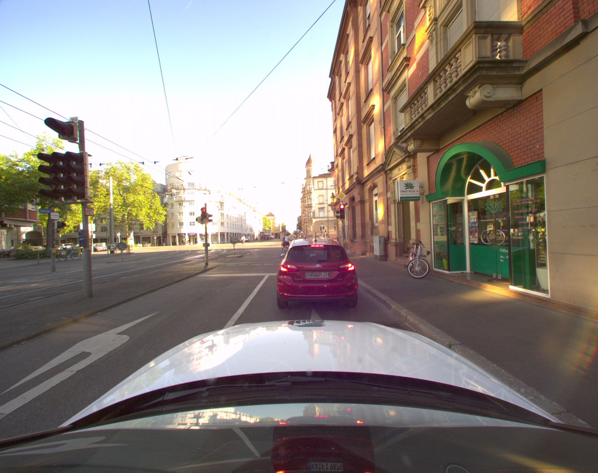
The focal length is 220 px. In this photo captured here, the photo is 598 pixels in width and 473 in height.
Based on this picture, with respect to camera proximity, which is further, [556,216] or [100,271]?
[100,271]

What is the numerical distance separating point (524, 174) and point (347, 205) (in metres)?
14.5

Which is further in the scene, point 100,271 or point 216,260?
point 216,260

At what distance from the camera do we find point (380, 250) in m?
11.3

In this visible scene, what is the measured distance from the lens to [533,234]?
4.78 meters

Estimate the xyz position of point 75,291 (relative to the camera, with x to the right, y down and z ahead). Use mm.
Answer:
(-6542, 1591, 6420)

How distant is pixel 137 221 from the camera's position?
2347 inches

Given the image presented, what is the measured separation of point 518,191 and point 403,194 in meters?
3.28

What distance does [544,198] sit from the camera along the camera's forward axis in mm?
4014

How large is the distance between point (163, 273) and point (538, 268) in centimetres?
1152

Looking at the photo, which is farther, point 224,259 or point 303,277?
point 224,259

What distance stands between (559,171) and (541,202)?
562mm

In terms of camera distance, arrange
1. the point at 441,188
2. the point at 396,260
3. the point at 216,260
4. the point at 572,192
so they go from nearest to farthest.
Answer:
the point at 572,192 → the point at 441,188 → the point at 396,260 → the point at 216,260

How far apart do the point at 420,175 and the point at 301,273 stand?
20.0 ft

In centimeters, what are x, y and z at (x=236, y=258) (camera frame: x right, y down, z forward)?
(-475, 162, 1596)

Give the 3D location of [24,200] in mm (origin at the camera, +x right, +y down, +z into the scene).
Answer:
(-25553, -3103, 20502)

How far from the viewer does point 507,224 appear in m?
4.77

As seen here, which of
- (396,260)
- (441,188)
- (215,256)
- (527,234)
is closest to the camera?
(527,234)

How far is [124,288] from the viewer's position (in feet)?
21.1

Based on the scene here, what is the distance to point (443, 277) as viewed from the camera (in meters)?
6.74

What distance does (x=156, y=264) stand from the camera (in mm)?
13021

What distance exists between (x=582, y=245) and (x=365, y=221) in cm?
1107

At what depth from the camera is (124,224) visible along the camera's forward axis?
58264mm
